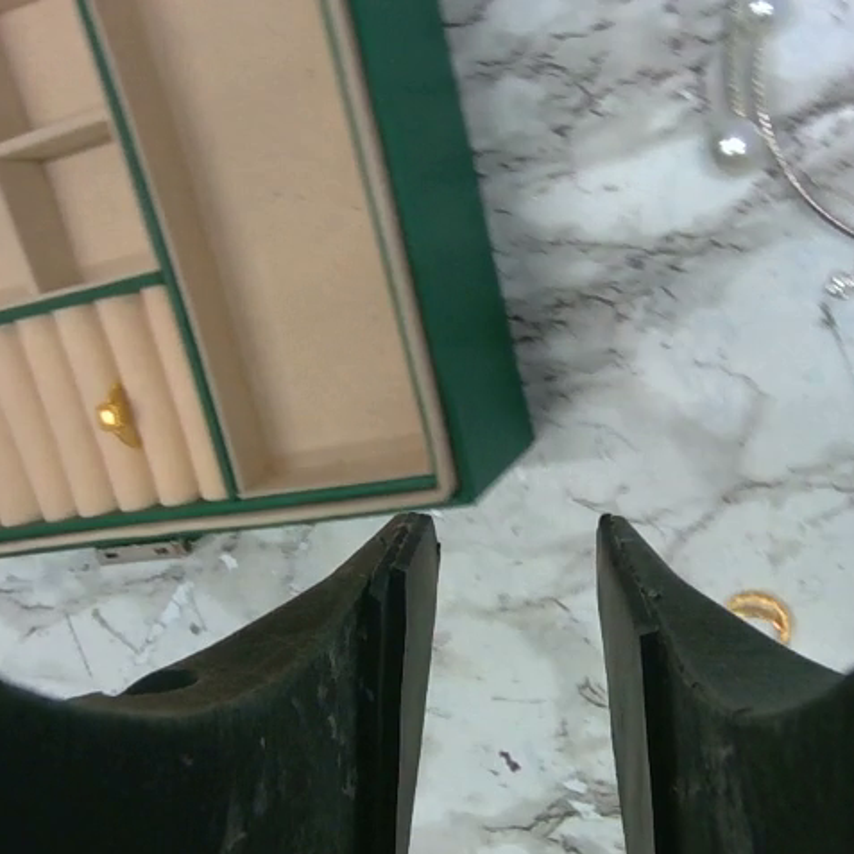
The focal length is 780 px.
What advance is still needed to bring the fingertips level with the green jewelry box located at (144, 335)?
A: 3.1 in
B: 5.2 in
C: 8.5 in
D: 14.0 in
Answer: A
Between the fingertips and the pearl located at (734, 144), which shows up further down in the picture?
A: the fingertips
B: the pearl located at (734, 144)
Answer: A
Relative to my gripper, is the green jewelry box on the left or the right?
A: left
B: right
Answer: A
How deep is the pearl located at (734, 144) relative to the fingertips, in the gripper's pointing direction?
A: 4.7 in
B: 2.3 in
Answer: A
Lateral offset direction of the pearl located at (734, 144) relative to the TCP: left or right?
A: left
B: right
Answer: B
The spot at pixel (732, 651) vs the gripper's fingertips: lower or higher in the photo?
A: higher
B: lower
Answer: B
